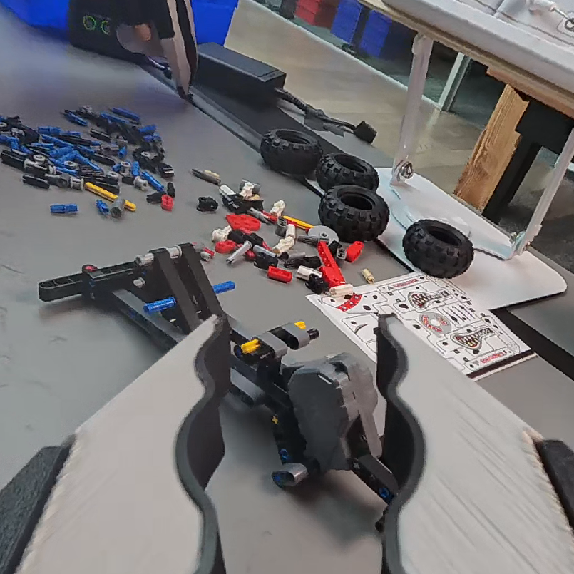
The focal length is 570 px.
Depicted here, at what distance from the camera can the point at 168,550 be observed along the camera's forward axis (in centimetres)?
7.1

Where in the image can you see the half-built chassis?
(260, 361)

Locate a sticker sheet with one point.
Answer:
[423,317]

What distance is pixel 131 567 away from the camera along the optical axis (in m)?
0.068

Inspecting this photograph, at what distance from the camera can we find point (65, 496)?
0.080 m

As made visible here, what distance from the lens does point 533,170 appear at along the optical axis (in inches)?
142.34

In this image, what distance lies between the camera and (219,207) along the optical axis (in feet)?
1.485

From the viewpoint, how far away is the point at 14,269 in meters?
0.321
